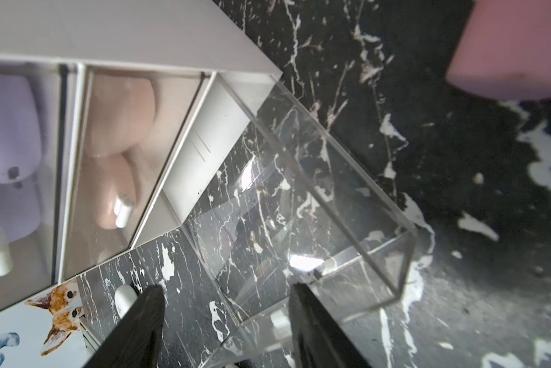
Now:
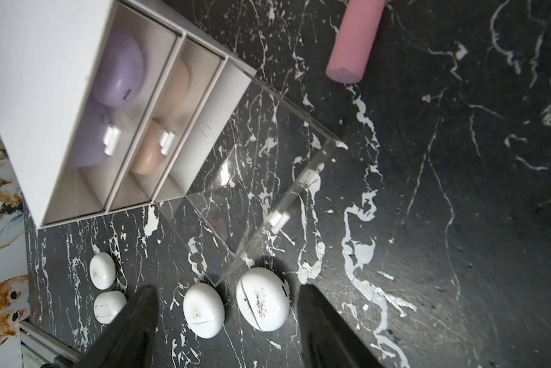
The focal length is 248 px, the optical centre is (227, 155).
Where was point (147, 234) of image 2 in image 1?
[165, 277]
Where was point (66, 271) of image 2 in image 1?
[102, 288]
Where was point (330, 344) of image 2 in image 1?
on the gripper
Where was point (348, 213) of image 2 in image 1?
[494, 363]
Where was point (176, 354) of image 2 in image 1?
out of view
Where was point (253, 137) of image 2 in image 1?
[286, 183]
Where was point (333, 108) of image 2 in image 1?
[459, 148]
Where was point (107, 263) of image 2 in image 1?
[130, 300]
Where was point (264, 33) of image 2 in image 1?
out of view
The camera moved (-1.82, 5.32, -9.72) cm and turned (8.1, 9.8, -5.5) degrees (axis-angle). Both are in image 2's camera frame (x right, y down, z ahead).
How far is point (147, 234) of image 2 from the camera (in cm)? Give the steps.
In image 1: (165, 277)
Lens distortion: small, but non-square pixels can throw off triangulation
Depth ≈ 33.3 cm
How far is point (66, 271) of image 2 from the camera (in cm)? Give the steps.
In image 1: (102, 288)
Lens distortion: small, but non-square pixels can throw off triangulation
Depth ≈ 46.5 cm
